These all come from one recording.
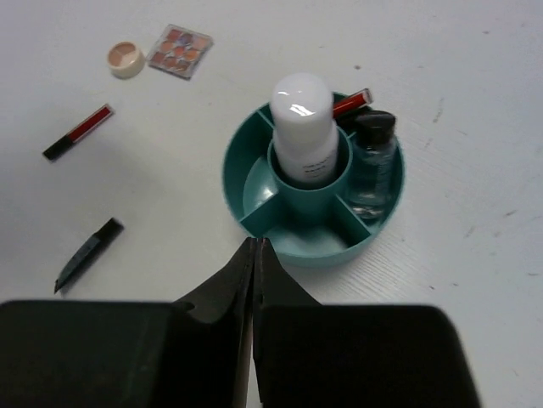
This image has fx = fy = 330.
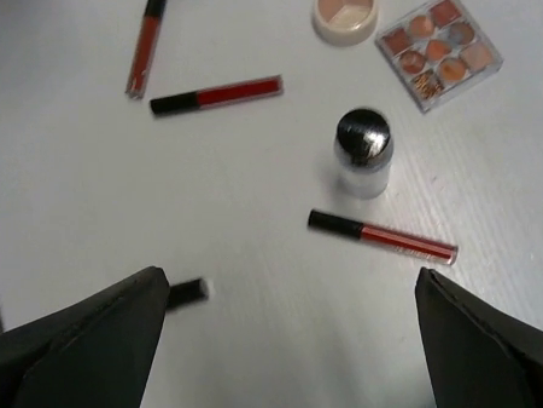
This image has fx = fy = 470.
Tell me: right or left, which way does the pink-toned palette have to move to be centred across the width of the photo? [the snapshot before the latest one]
Right.

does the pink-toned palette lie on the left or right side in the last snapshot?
Right.

